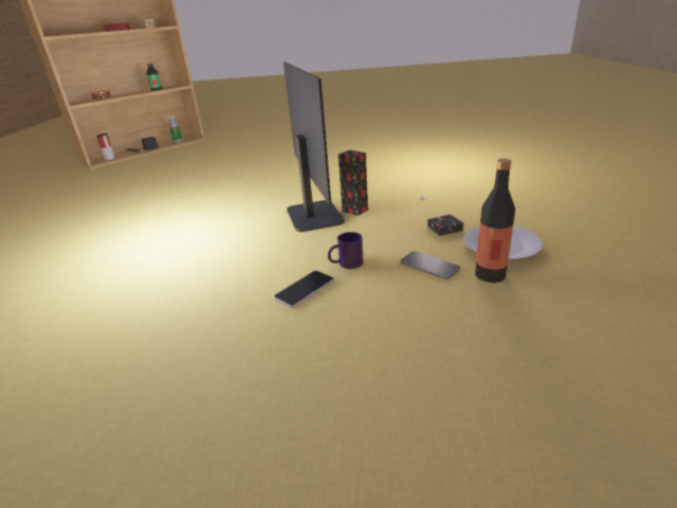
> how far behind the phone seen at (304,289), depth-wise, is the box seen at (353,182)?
Roughly 0.3m
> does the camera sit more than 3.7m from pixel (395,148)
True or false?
False
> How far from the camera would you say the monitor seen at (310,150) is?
Roughly 1.3m
